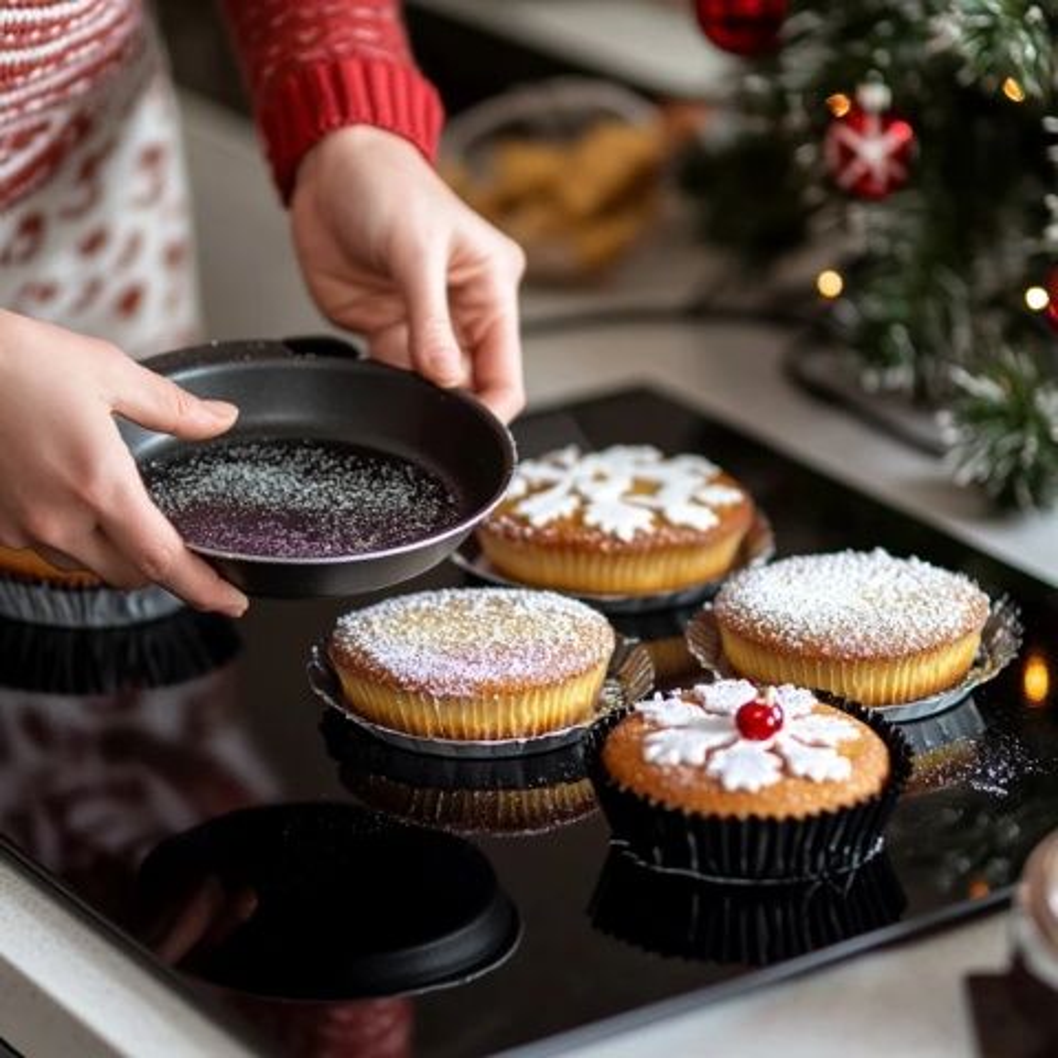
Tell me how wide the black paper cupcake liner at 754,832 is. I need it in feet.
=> 0.3
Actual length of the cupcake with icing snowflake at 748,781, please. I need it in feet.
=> 0.4
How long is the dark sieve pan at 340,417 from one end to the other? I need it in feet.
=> 0.5
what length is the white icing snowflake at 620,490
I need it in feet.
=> 0.3
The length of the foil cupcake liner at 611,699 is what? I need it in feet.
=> 0.4
